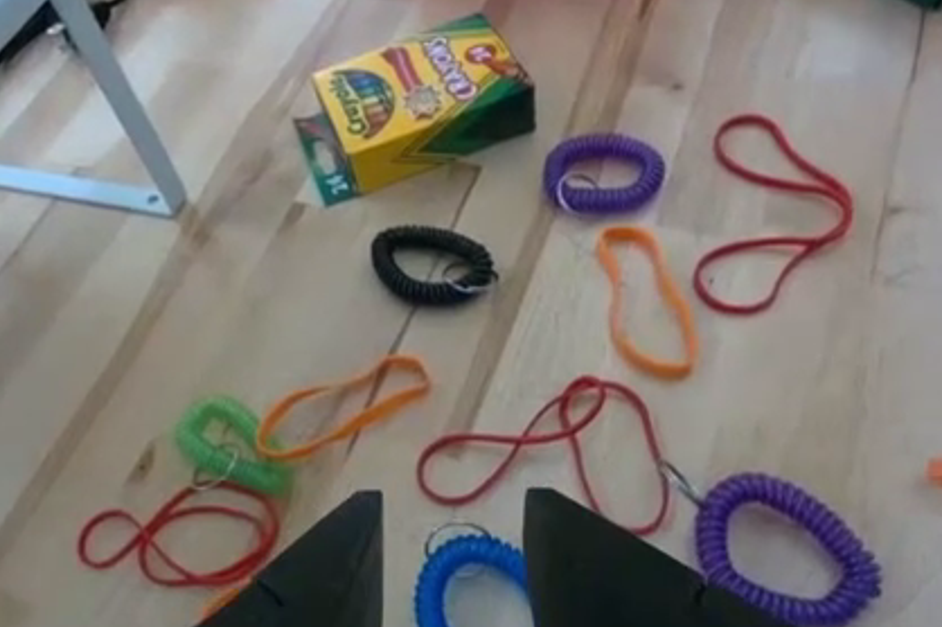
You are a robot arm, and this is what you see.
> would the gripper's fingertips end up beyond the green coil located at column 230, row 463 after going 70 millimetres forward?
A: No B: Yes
A
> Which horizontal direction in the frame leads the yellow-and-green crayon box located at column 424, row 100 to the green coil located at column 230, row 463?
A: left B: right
A
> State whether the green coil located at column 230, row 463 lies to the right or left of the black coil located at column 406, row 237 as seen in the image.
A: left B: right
A
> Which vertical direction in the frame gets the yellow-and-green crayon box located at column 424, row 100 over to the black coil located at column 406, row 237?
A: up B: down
B
